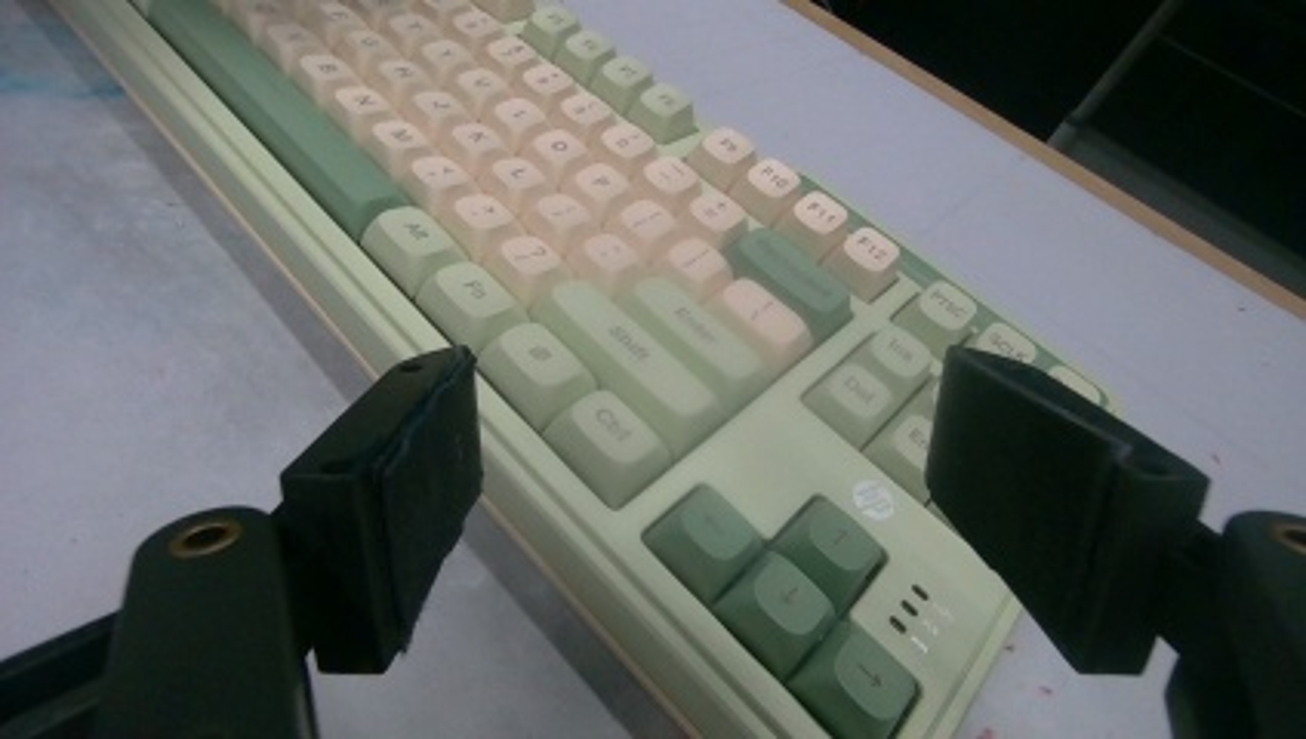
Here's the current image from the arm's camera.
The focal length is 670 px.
Q1. Look at the space bar: is the Ctrl key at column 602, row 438 to its left or its right in the photo?
A1. Right.

Q2. if the fingers only open to 4 cm, is the Ctrl key narrow enough for them? Reply YES or NO.
A2. YES.

Q3. Toward the pale green keyboard at column 491, row 192, how far does the Ctrl key at column 602, row 438 need to go in each camera direction: left/right, up/down, forward/back? (Unit: centimeters) A rough figure will do.
A3. 3 cm left, 6 cm up, 5 cm forward.

Q4. On screen, is the Ctrl key positioned down or up compared with the space bar?
A4. Down.

